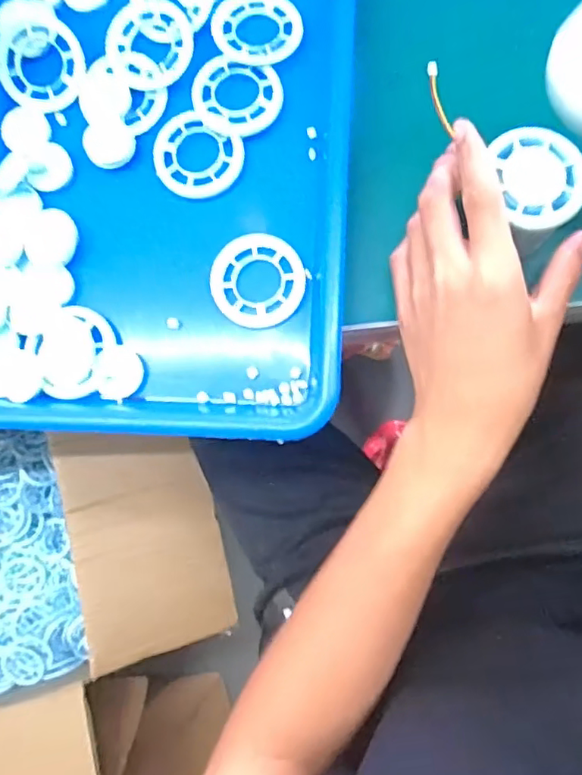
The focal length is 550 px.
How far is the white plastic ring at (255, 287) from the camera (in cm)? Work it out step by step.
Edges: (209, 281), (306, 281)
Physical size ≈ 6.1 cm
Size in pixels = 306 - 209 = 97 px
Depth = focal length * physical size / size in pixels = 550 * 6.1 / 97 = 34.6 cm
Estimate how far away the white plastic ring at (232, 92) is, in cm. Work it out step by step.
Edges: (191, 96), (283, 96)
Physical size ≈ 6.0 cm
Size in pixels = 283 - 191 = 92 px
Depth = focal length * physical size / size in pixels = 550 * 6.0 / 92 = 35.9 cm
